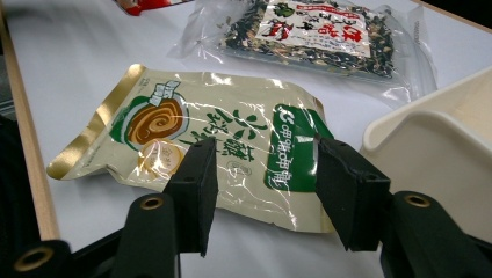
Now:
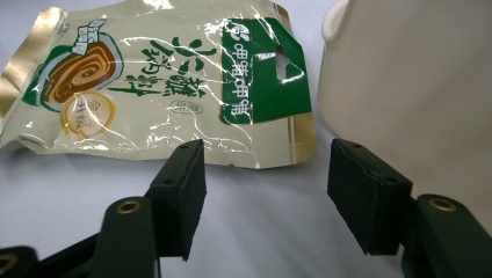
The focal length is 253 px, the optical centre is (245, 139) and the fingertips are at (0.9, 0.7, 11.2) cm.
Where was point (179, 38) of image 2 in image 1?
[239, 111]
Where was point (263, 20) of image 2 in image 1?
[306, 110]
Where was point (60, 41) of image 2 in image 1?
[141, 92]
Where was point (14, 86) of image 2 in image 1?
[103, 122]
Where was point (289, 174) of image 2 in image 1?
[318, 241]
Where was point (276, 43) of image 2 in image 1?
[315, 131]
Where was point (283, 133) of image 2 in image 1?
[316, 205]
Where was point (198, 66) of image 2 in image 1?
[251, 136]
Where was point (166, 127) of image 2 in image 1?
[221, 182]
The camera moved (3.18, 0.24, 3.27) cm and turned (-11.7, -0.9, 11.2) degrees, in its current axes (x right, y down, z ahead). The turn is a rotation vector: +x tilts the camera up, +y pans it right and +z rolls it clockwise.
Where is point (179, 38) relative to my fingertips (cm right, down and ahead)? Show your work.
In image 1: (239, 111)
Lens distortion: small
Without the rotation = (239, 111) rotated by (11.7, 0.9, -11.2) degrees = (232, 59)
Shift in x = 232 - 179 = 53 px
Pixels from centre = 232 - 245 = -13 px
Depth = (focal length · move right - pixels from centre · move ahead) / shift = (253 · 3.18 - (-13) · 3.27) / 53 = (804.54 - (-42.51)) / 53 = 847.05 / 53 = 16.0 cm
Right of the camera = (x - centre x) · depth / focal length = (179 - 245) · 16.0 / 253 = -4.2 cm
Down from the camera = (y - centre y) · depth / focal length = (38 - 139) · 16.0 / 253 = -6.4 cm
Offset = (right, down, depth) - fingertips = (-4.2, -6.4, 16.0) - (0.9, 0.7, 11.2) = (-5.1, -7.1, 4.8) cm
Between the fingers? no
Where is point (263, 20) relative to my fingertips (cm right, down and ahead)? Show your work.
In image 1: (306, 110)
Lens distortion: small
Without the rotation = (306, 110) rotated by (11.7, 0.9, -11.2) degrees = (301, 43)
Shift in x = 301 - 263 = 38 px
Pixels from centre = 301 - 245 = 56 px
Depth = (focal length · move right - pixels from centre · move ahead) / shift = (253 · 3.18 - 56 · 3.27) / 38 = (804.54 - 183.12) / 38 = 621.42 / 38 = 16.4 cm
Right of the camera = (x - centre x) · depth / focal length = (263 - 245) · 16.4 / 253 = 1.2 cm
Down from the camera = (y - centre y) · depth / focal length = (20 - 139) · 16.4 / 253 = -7.7 cm
Offset = (right, down, depth) - fingertips = (1.2, -7.7, 16.4) - (0.9, 0.7, 11.2) = (0.3, -8.4, 5.2) cm
Between the fingers? no
